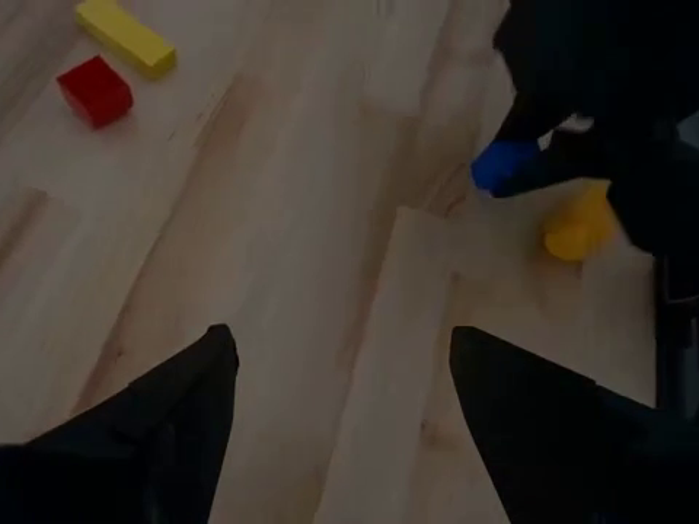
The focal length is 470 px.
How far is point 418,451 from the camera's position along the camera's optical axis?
0.891 feet

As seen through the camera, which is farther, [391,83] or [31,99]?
[391,83]

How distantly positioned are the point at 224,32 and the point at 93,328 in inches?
9.36

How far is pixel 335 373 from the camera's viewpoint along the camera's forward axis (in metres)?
0.28

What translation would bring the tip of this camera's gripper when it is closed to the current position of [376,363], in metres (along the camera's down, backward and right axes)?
(0.041, -0.175, 0.016)

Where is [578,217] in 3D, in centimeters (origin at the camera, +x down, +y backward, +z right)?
(-3.0, -32.9, 15.2)

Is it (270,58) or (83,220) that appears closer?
(83,220)

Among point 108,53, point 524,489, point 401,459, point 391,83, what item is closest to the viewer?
point 524,489

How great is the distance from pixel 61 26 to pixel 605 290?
0.43m

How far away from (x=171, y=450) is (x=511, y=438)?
0.186 feet

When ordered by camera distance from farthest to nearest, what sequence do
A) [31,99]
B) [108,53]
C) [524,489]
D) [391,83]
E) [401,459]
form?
[391,83], [108,53], [31,99], [401,459], [524,489]

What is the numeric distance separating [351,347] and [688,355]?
0.22 m

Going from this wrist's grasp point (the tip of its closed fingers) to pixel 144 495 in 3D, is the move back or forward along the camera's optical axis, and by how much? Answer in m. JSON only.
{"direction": "back", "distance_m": 0.054}

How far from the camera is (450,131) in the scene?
365 millimetres

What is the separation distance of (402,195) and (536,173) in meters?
0.09

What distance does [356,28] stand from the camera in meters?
0.38

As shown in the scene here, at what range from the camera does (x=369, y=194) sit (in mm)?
327

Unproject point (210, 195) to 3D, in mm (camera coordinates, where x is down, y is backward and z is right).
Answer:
(-43, -298, -90)

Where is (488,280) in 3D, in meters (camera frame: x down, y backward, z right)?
(0.012, -0.325, 0.092)

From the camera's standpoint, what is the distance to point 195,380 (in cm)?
7.3

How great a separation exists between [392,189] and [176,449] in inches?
11.16

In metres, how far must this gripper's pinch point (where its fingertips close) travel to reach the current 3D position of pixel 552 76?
0.16

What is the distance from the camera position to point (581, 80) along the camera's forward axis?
21.1 cm

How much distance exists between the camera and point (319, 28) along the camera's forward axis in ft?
1.23

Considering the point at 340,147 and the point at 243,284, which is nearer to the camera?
the point at 243,284

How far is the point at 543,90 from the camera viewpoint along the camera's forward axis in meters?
0.21

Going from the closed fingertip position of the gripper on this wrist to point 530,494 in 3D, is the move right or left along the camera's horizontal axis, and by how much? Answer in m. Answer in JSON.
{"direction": "right", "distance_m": 0.030}
